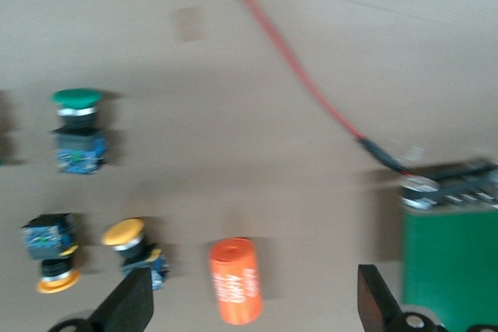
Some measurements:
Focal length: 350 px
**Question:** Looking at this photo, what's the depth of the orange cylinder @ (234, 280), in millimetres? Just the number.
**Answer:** 355

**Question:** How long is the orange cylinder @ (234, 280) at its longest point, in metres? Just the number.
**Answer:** 0.092

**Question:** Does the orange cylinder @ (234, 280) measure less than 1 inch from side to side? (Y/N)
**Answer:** N

